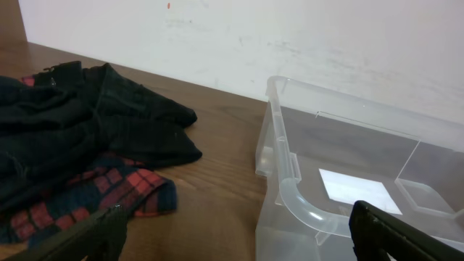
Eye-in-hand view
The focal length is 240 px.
### Is the container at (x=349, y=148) or the dark cloth at (x=114, y=182) nearer my end effector?
the dark cloth

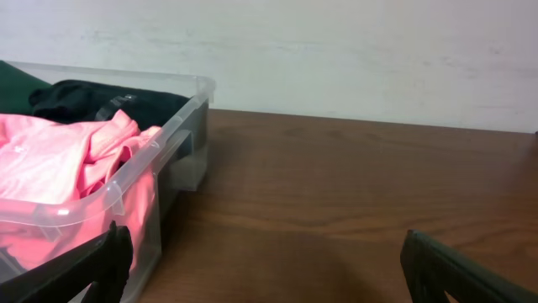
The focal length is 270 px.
### Is the dark cloth at (x=76, y=101) or the pink cloth at (x=60, y=159) nearer my end effector?
the pink cloth

